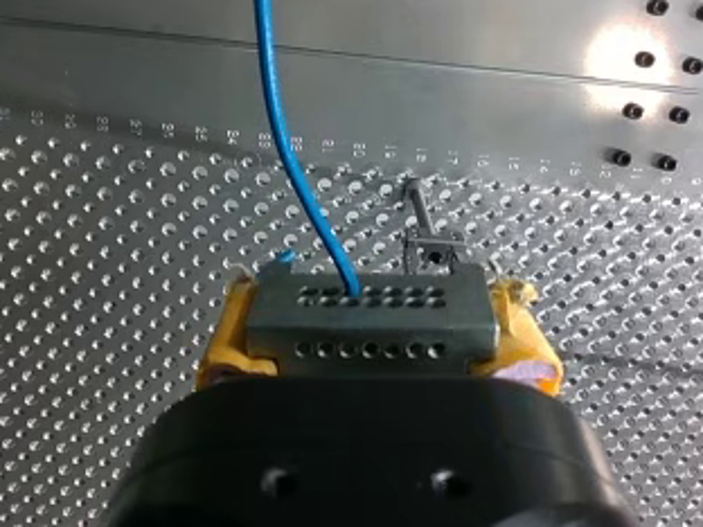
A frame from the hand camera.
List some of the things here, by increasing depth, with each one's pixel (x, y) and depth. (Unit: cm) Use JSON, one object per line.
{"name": "black screw", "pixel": [681, 115], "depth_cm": 42.3}
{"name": "black screw", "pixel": [618, 156], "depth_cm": 43.0}
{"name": "metal rod", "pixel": [413, 190], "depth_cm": 43.6}

